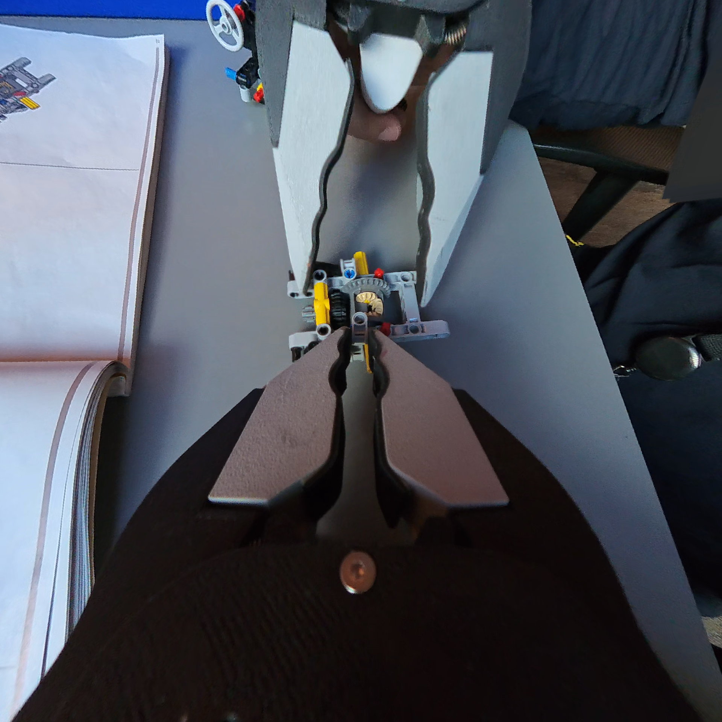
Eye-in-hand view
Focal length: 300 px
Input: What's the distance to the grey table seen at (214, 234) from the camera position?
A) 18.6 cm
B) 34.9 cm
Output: A) 18.6 cm
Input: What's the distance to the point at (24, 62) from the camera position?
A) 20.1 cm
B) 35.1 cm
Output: A) 20.1 cm
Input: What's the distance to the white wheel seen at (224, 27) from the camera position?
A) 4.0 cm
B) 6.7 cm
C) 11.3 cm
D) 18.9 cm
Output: D) 18.9 cm
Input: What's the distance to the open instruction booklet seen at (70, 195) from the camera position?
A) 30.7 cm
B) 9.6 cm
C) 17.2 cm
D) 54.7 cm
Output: C) 17.2 cm
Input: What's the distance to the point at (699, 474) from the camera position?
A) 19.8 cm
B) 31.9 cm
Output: A) 19.8 cm
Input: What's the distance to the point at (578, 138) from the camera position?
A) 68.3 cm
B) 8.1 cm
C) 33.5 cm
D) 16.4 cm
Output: C) 33.5 cm
